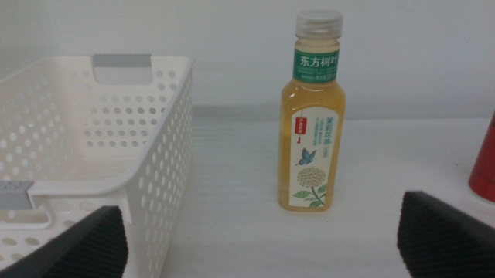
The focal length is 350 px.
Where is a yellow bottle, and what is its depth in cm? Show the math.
Position in the image: (311, 116)
Endpoints: (281, 109), (344, 112)
Size in the image = √((344 − 281)² + (112 − 109)²) = 63 px
True size ≈ 5.7 cm
Depth = focal length × true size / size in the image = 350 × 5.7 / 63 = 31.7 cm
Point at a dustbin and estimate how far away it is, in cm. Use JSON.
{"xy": [101, 161], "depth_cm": 47.1}
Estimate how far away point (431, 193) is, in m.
0.430
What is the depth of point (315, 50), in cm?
29.5
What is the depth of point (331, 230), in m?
0.382
